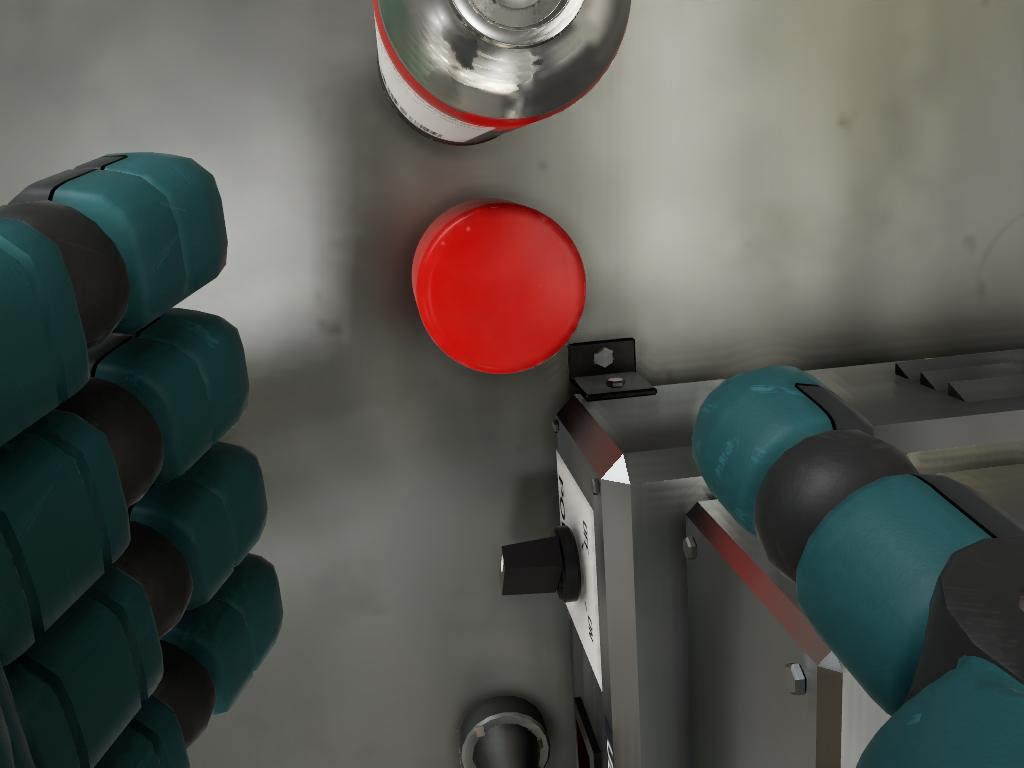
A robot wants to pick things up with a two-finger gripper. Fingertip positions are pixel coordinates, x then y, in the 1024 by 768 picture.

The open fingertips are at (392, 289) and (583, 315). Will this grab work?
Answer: Yes

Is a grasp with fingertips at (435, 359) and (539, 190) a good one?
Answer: Yes

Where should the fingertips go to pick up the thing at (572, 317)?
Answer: [[415, 354], [569, 205]]

